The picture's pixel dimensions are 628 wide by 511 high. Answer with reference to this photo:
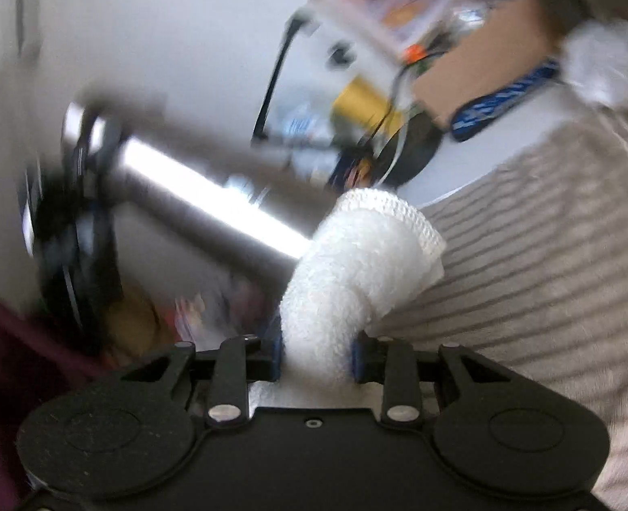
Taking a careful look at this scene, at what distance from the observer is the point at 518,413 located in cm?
4.8

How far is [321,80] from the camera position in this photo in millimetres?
598

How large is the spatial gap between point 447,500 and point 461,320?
0.690 ft

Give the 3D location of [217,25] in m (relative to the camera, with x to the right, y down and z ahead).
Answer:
(-0.234, -0.555, 0.543)

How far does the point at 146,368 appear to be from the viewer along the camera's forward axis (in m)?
0.072

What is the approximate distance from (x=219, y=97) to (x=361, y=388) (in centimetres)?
84.8

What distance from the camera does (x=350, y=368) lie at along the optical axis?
103mm

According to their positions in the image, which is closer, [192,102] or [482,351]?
[482,351]

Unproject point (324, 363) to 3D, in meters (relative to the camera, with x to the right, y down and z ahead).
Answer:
(0.004, 0.038, 0.103)

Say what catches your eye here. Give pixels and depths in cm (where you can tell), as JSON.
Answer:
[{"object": "striped bench", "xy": [535, 257], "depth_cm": 17.9}, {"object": "flask", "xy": [200, 195]}, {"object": "cloth", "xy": [353, 285], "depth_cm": 12.0}]

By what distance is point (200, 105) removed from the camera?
2.546 feet

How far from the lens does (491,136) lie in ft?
1.004

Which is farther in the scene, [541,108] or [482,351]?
[541,108]

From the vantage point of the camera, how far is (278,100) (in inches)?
20.35

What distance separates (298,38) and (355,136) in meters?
0.259

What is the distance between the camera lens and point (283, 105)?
51.3 centimetres

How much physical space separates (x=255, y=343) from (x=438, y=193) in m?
0.333

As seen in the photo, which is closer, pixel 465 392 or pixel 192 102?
pixel 465 392
